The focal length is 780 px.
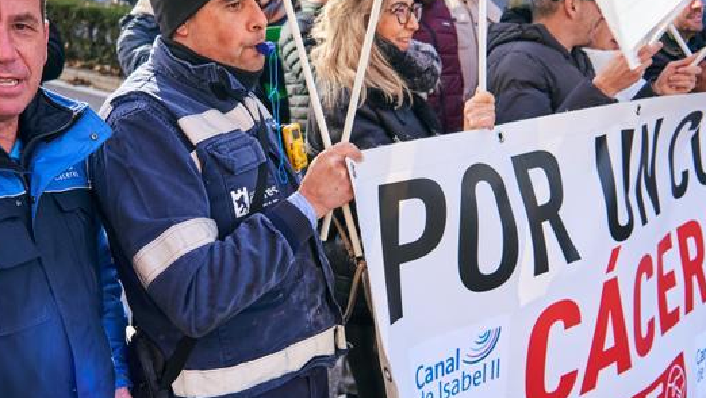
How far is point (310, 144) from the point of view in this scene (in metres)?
2.61

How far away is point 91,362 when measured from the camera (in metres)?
1.48

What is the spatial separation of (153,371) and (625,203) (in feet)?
4.84

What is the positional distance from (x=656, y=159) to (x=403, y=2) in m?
0.99

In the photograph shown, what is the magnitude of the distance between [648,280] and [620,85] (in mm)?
613

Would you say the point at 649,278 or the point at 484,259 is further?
the point at 649,278

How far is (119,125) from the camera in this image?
1.64m

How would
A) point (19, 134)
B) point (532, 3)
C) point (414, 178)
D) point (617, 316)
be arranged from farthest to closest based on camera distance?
point (532, 3), point (617, 316), point (414, 178), point (19, 134)

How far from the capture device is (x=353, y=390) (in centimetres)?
343

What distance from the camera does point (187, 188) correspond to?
161cm

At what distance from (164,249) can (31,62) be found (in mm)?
453

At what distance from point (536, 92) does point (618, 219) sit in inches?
21.0

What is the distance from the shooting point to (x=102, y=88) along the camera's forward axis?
34.9 ft

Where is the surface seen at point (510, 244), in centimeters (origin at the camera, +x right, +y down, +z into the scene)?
(41, 12, 211)

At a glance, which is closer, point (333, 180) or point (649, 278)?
point (333, 180)

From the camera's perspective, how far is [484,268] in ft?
6.74

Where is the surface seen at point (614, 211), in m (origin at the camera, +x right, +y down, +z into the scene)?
(0.76, 0.04, 2.37)

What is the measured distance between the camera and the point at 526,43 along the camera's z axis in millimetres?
2838

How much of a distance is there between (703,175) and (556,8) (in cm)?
78

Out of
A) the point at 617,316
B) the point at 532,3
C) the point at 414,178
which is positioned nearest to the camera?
the point at 414,178

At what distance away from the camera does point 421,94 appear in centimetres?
275

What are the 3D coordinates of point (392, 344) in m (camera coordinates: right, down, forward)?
(0.09, 0.34, 1.84)
